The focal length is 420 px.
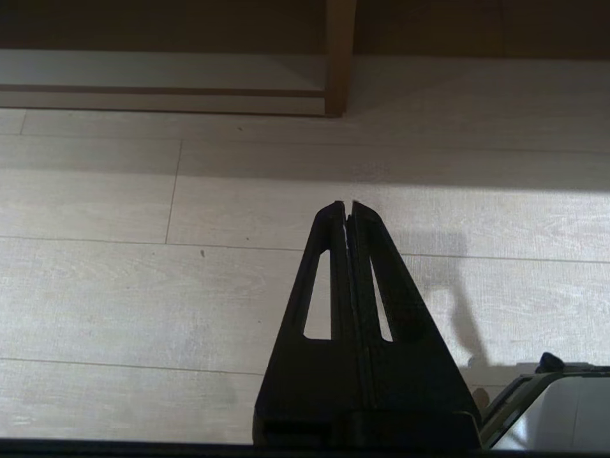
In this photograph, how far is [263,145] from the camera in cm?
74.5

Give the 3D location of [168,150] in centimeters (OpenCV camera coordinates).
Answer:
(-24.4, -14.1, 75.0)

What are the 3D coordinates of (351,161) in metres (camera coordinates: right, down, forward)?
(0.083, -0.119, 0.728)

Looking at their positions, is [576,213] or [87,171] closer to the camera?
[576,213]

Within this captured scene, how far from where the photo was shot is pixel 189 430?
0.611 m

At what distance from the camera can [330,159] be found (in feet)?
2.399

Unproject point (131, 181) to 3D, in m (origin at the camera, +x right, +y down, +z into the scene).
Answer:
(-0.303, -0.083, 0.736)

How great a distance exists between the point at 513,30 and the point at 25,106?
3.036ft

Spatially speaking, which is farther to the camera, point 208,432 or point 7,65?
point 7,65

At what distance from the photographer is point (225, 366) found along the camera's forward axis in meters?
0.637

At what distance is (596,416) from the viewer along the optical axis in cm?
37.4

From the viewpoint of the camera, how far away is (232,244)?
2.277 feet

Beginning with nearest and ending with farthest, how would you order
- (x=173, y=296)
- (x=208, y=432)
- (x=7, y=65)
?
(x=208, y=432) → (x=173, y=296) → (x=7, y=65)

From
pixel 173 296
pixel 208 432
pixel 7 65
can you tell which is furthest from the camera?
pixel 7 65

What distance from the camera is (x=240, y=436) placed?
1.980ft

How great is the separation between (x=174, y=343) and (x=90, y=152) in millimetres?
380

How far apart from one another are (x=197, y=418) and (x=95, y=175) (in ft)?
1.474

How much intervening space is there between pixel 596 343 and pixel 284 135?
60.4 cm

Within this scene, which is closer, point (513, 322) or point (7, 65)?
point (513, 322)

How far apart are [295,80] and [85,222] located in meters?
0.431

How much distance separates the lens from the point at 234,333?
0.651m

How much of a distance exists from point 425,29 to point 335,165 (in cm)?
33.3

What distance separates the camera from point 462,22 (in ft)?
2.605
